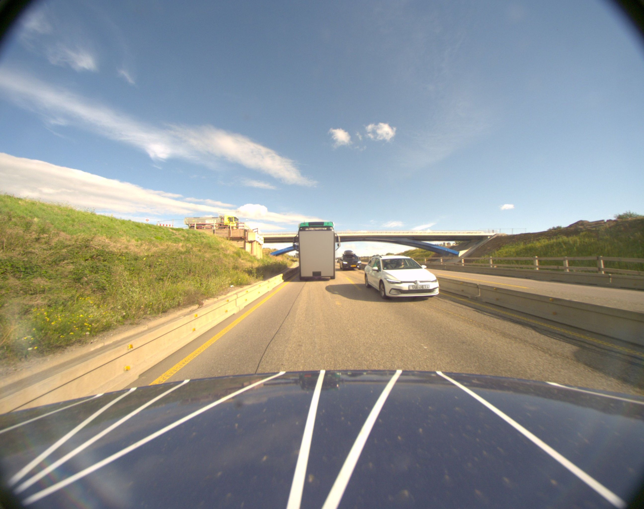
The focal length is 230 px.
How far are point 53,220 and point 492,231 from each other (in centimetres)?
8644

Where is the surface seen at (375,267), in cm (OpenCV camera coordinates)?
(213, 44, 932)

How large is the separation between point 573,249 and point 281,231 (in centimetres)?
6154

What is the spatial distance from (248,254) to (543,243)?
5852 cm

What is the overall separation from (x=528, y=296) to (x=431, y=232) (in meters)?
65.2

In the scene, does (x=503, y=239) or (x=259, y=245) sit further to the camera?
(x=503, y=239)

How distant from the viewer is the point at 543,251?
44.7 metres

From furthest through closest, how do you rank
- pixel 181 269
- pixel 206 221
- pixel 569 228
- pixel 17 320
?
pixel 569 228 → pixel 206 221 → pixel 181 269 → pixel 17 320

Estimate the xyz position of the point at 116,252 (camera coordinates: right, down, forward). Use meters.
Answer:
(-11.17, -0.26, 12.22)

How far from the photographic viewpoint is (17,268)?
7.08 m

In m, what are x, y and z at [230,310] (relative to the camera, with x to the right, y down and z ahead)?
(-2.56, 1.47, 6.26)

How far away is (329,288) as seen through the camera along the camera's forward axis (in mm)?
11528

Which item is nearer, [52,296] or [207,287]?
[52,296]

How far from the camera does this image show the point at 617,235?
121 feet

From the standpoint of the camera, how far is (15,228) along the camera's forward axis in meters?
9.22

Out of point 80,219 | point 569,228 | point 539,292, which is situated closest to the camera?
point 539,292

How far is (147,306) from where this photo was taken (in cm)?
580

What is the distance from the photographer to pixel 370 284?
9262 millimetres

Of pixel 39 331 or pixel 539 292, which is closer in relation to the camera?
pixel 39 331

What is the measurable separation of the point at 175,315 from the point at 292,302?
3.58 metres

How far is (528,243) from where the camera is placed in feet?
169

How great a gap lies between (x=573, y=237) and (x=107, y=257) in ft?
216

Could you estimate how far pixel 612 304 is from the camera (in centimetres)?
661
